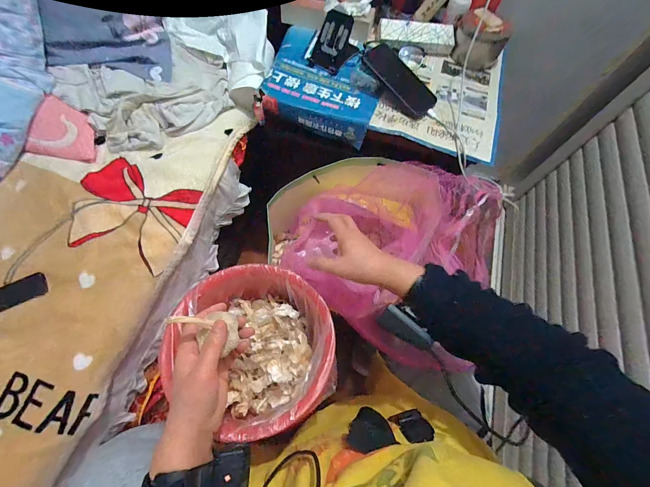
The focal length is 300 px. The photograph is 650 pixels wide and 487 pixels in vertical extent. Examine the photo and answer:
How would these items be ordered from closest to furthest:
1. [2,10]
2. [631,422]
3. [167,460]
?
1. [631,422]
2. [167,460]
3. [2,10]

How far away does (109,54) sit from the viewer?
61.9 centimetres

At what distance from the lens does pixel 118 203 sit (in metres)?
0.547

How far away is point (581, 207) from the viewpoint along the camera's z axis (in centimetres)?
45.5

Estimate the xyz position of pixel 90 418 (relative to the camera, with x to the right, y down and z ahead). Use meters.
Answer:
(-0.356, 0.265, 0.455)

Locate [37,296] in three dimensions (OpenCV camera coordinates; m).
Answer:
(-0.452, 0.084, 0.469)

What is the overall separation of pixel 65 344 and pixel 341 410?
0.459 m

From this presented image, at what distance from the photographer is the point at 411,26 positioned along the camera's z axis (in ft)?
2.122

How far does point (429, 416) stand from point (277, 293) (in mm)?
313

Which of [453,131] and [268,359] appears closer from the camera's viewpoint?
[268,359]

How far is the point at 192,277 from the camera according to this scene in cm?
61.8

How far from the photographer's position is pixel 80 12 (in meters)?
0.600

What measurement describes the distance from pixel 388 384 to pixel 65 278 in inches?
22.33

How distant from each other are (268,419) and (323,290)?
0.775 ft

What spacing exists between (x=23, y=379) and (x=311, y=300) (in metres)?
0.440

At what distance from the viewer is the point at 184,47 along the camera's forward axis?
0.667m

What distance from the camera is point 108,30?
617 millimetres

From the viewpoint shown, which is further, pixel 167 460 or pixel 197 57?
pixel 197 57

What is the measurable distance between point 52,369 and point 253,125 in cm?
55.7

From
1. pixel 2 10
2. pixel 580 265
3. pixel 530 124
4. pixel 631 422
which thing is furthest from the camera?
pixel 530 124

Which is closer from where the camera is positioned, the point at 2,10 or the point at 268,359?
the point at 268,359

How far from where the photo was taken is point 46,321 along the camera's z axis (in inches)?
18.09

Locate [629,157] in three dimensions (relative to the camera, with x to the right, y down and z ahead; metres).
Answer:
(0.366, -0.104, 0.368)
